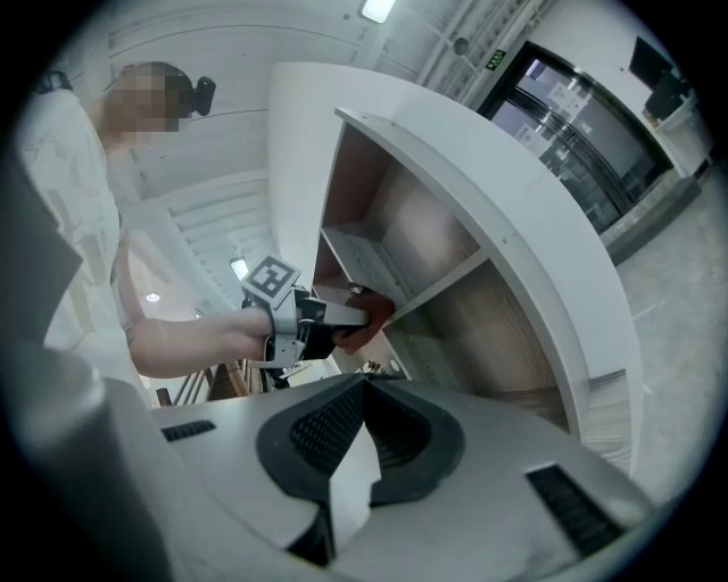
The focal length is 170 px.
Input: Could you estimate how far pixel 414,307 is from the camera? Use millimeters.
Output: 238 millimeters
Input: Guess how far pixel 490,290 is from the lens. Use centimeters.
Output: 25.8 centimeters
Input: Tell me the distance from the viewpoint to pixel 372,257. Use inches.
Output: 16.5 inches
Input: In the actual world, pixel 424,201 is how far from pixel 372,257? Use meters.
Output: 0.179 meters
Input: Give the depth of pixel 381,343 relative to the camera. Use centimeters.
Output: 65.1 centimeters
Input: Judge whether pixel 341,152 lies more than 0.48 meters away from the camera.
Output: no
